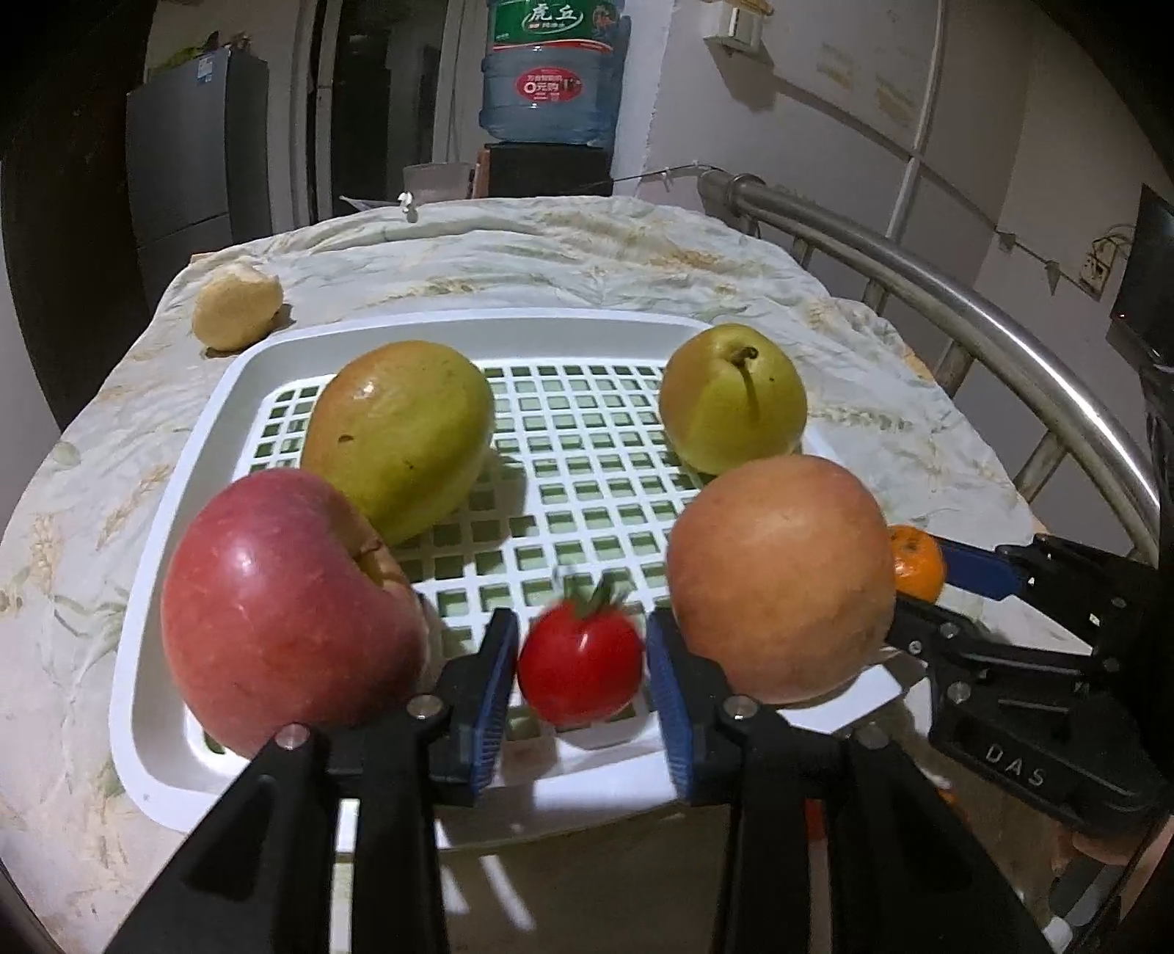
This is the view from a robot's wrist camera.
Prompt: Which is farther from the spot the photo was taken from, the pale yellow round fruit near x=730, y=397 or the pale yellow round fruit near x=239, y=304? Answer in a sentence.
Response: Of the pale yellow round fruit near x=730, y=397 and the pale yellow round fruit near x=239, y=304, the one with the larger depth is the pale yellow round fruit near x=239, y=304.

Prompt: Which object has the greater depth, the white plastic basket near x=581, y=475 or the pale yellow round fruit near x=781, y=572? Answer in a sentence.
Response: Between the white plastic basket near x=581, y=475 and the pale yellow round fruit near x=781, y=572, the object deeper in the scene is the white plastic basket.

